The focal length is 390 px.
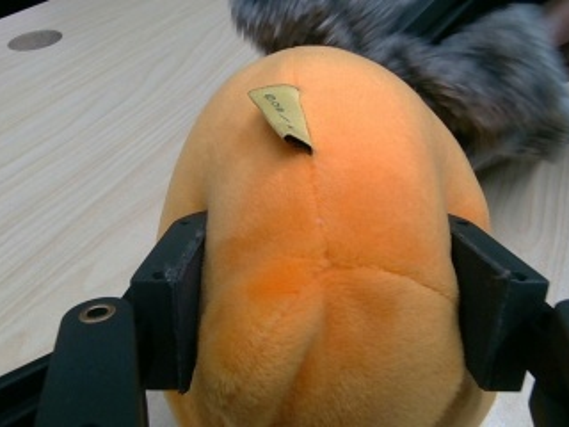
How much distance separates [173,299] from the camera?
6.9 cm

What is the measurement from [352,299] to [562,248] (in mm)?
178

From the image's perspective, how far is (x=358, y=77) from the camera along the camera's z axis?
90 millimetres

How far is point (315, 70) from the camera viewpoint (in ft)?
0.30

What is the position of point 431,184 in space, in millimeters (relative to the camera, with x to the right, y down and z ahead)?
(31, -6, 82)

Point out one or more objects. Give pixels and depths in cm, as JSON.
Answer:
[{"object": "small yellow tag", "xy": [281, 111], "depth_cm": 8.2}]

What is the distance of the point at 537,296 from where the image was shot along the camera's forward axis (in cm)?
6.8

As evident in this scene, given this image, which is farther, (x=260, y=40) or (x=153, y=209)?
(x=153, y=209)

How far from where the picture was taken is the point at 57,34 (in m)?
0.39

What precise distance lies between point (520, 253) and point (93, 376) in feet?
0.66

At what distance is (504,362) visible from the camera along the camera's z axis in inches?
2.82

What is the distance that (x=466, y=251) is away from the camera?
7.9cm

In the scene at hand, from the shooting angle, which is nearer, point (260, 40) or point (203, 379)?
point (203, 379)

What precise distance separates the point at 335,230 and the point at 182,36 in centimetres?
36.8

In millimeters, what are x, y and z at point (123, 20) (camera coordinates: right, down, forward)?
(-171, -205, 408)

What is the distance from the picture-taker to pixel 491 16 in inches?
5.54

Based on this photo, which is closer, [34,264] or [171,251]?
[171,251]

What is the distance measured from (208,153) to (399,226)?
0.155ft
